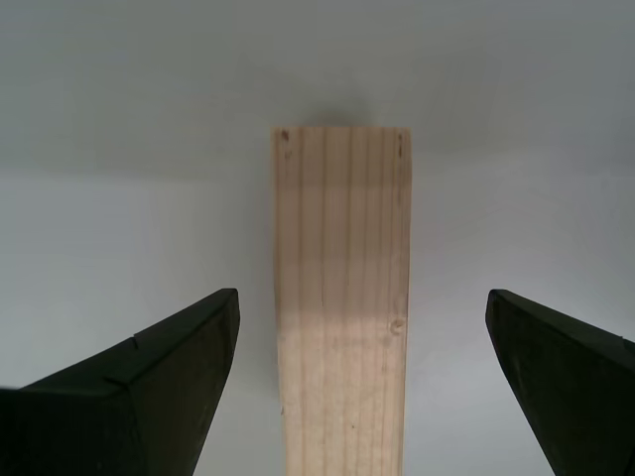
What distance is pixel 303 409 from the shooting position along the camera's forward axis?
0.367 feet

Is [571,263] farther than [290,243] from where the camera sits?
Yes

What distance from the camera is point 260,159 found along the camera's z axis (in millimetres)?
160

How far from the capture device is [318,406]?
0.112 m

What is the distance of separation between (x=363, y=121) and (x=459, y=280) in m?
0.081

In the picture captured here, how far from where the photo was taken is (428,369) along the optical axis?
0.183 meters

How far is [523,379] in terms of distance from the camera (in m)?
0.088

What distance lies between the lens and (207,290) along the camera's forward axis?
173mm

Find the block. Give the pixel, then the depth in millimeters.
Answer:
(341, 297), 105 millimeters

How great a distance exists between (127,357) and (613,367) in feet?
0.267

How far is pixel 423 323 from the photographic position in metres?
0.178

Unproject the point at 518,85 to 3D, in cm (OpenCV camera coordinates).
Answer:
(7.7, -6.2, 15.5)

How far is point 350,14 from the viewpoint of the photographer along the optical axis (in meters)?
0.148

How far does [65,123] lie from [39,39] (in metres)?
0.031

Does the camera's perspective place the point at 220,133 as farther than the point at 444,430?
No

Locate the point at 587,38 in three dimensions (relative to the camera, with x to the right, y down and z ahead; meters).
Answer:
(0.102, -0.080, 0.151)

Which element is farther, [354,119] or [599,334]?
[354,119]

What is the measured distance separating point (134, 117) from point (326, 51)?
0.266ft
